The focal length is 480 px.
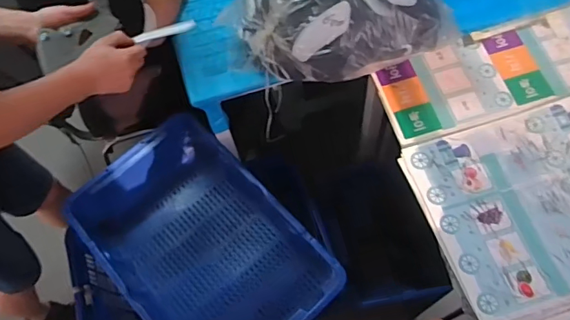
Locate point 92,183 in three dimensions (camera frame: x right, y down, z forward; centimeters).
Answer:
(-53.4, 6.7, 132.1)

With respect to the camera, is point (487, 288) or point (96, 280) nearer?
point (487, 288)

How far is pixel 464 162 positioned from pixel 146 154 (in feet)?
2.814

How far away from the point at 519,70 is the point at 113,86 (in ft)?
2.956

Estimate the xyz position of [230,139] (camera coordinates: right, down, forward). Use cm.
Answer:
(-15.1, -5.6, 133.6)

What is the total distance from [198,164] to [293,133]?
1.306 feet

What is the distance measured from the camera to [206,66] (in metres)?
1.169

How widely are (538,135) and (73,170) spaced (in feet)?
4.986

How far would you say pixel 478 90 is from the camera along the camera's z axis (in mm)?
1104

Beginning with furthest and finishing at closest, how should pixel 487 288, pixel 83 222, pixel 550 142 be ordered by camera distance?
pixel 83 222
pixel 550 142
pixel 487 288

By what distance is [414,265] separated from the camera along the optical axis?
5.247 ft

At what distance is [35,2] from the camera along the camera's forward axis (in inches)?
47.08

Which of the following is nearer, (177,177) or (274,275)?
(274,275)

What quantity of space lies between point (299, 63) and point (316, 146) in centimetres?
67.4

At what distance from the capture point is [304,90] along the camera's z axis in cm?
167.6

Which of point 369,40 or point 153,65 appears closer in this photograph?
point 369,40

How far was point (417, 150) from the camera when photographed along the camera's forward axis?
1042 millimetres

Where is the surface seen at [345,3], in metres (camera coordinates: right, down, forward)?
(0.116, -0.298, 0.946)

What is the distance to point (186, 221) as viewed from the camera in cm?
143.4

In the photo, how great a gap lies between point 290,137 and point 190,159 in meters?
0.401

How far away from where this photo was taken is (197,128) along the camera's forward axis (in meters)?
1.430

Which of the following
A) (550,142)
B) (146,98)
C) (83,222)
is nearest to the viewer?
(550,142)

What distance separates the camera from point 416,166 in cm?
102.4
